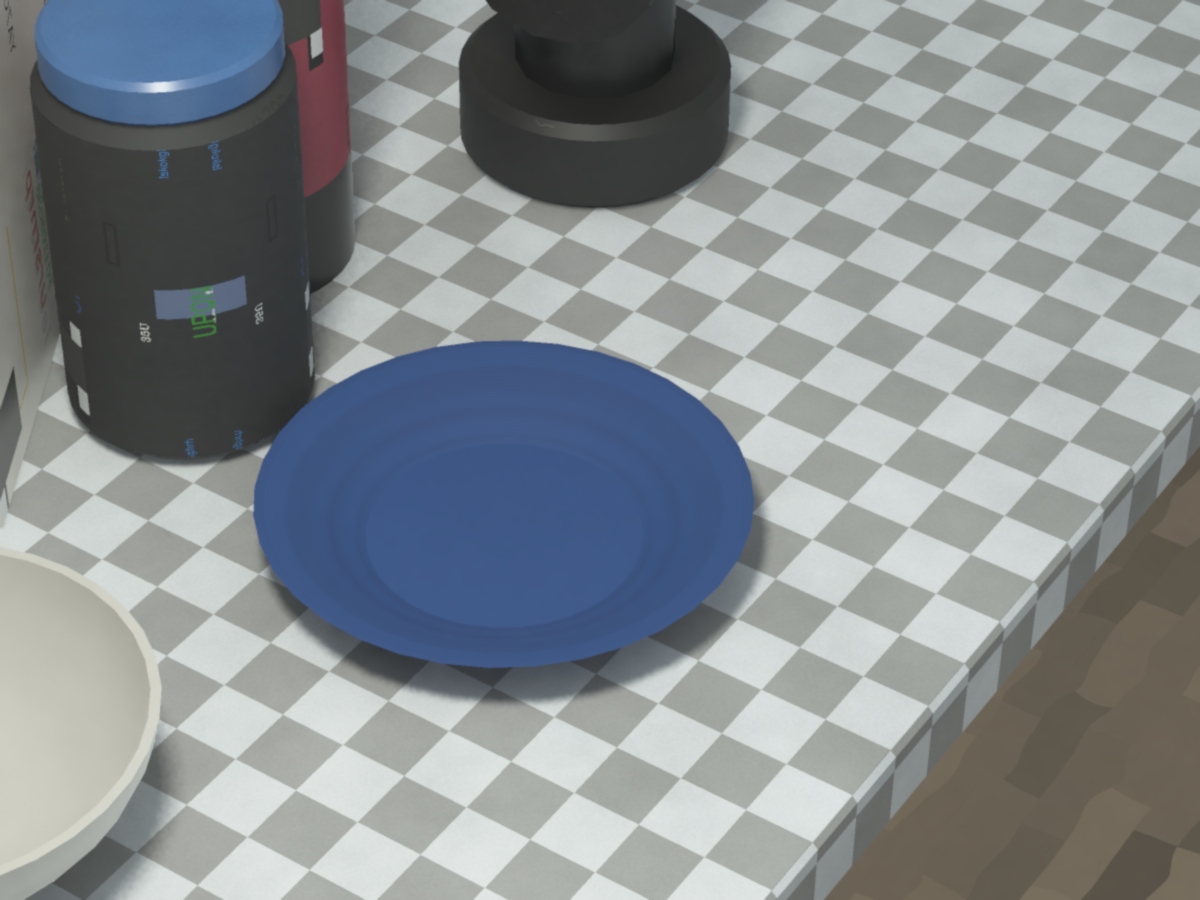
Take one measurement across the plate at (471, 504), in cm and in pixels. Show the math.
Actual size ≈ 15.1 cm
Opposite edges: (253, 511), (753, 496)
Size in the image = √((753 − 253)² + (511 − 496)²) = 500 px
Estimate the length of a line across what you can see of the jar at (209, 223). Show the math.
Actual size ≈ 7.8 cm
Opposite edges: (48, 234), (305, 218)
Size in the image = √((305 − 48)² + (234 − 218)²) = 257 px
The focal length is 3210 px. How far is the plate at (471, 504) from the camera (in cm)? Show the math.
Distance = focal length × actual size / size in the image = 3210 × 15.1 / 500 = 96.9 cm
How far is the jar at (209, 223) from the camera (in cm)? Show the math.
Distance = focal length × actual size / size in the image = 3210 × 7.8 / 257 = 97.4 cm
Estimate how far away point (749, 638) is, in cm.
95.6
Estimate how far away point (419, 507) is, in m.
0.994
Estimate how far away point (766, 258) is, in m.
1.102
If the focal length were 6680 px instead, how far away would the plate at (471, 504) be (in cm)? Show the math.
Distance = focal length × actual size / size in the image = 6680 × 15.1 / 500 = 201.7 cm
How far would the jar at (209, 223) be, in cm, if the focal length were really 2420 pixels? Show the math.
Distance = focal length × actual size / size in the image = 2420 × 7.8 / 257 = 73.4 cm
